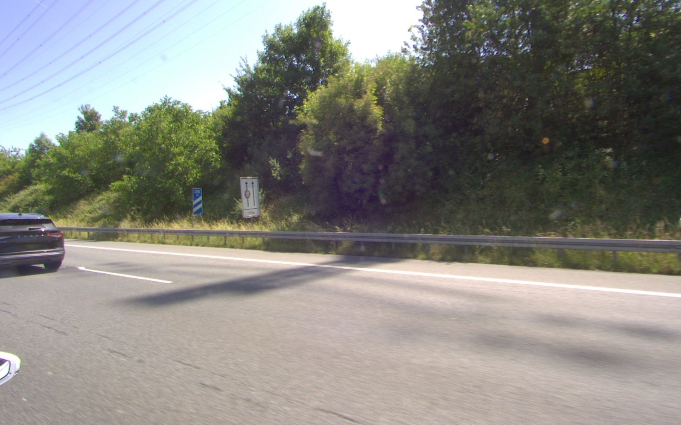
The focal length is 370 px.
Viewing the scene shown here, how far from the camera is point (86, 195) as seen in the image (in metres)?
42.2

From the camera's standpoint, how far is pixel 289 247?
52.6 ft

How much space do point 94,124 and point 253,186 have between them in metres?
47.4

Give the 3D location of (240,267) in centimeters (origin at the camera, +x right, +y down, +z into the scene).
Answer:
(-289, 155, 1094)

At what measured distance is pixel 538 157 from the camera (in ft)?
56.6

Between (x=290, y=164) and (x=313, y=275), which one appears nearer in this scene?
(x=313, y=275)

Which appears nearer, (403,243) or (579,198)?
(403,243)

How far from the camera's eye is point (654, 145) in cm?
1571

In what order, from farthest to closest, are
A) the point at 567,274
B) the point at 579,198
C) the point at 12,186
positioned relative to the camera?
the point at 12,186 > the point at 579,198 > the point at 567,274

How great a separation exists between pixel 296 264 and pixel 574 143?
13.5m

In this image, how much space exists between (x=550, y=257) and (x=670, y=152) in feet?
31.0

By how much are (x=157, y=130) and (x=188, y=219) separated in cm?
886

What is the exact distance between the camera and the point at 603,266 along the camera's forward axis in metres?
9.74

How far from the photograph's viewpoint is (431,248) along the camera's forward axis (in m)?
13.0

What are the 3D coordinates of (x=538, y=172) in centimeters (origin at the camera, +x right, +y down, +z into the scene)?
(855, -166, 1595)

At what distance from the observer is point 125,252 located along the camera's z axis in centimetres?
1564

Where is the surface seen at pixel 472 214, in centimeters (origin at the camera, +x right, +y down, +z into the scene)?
(568, 10, 1589)

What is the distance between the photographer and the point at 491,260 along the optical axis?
1136 cm

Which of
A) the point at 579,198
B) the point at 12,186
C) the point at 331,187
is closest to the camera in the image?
the point at 579,198

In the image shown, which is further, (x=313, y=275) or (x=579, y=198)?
(x=579, y=198)

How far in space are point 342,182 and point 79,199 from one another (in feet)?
114

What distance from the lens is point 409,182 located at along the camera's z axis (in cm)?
1785

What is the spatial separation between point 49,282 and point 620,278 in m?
13.2
